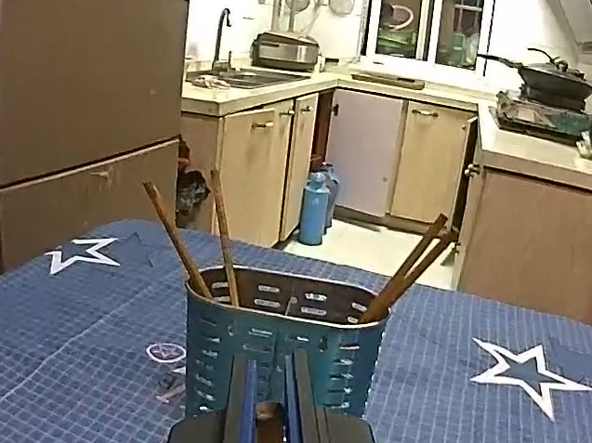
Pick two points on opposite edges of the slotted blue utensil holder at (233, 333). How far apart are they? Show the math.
Actual size ≈ 14.7 cm
Opposite edges: (187, 341), (380, 344)
Size in pixels = sqrt((380 - 187)^2 + (344 - 341)^2) = 193 px
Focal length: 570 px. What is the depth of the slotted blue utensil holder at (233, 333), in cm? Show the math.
Distance = focal length * actual size / size in pixels = 570 * 14.7 / 193 = 43.4 cm
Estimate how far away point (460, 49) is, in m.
3.318
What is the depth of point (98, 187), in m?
1.142
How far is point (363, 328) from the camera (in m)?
0.398
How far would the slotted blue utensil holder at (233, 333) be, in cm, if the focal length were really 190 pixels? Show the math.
Distance = focal length * actual size / size in pixels = 190 * 14.7 / 193 = 14.5 cm
